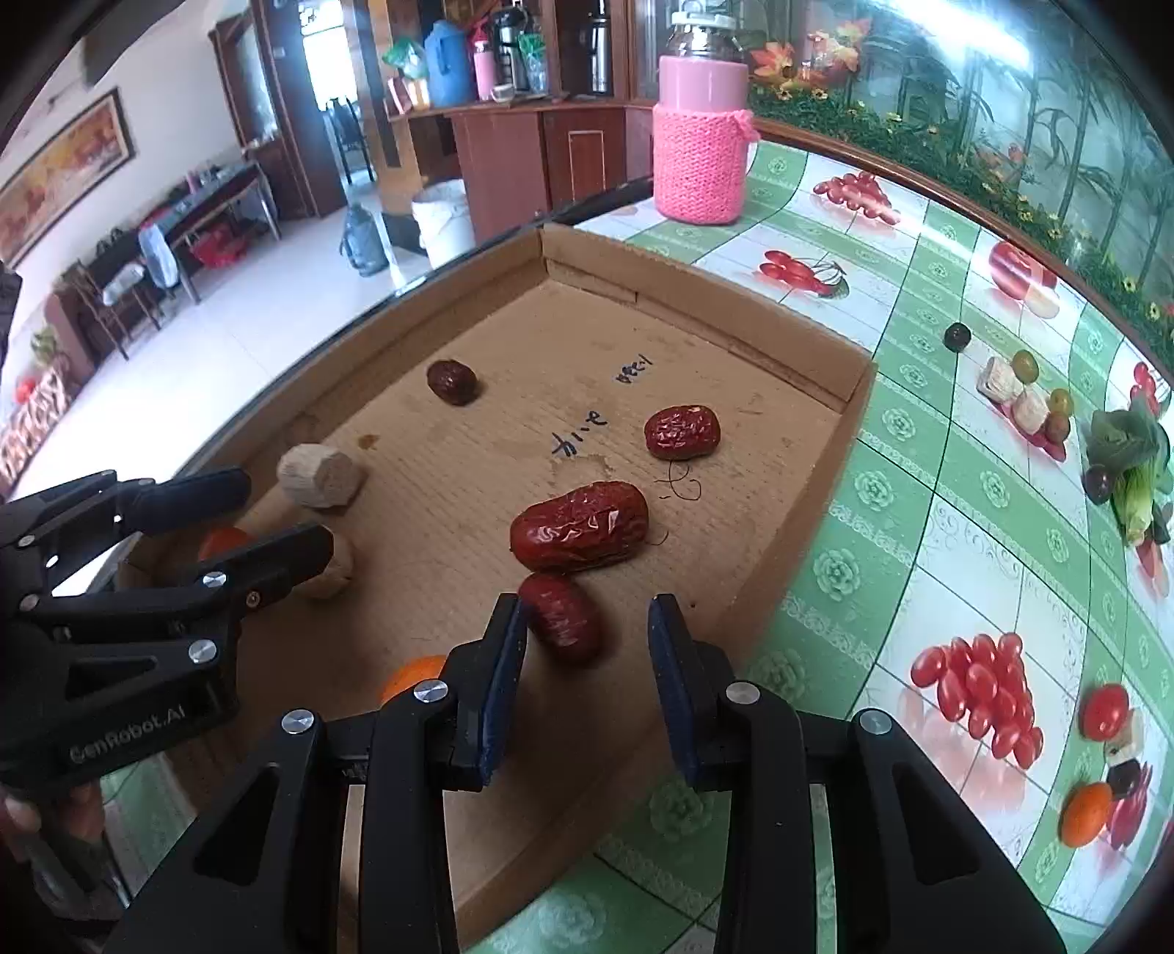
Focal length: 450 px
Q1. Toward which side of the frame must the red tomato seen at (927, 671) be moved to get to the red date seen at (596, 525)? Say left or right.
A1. left

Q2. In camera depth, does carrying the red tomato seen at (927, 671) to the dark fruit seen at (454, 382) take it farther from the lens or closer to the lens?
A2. farther

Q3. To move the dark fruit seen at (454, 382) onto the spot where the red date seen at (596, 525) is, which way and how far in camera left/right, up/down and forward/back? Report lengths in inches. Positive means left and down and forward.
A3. [-2.4, 2.3, -2.1]

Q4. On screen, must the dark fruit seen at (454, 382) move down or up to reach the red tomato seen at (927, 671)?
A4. down

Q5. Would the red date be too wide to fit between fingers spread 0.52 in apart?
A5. yep

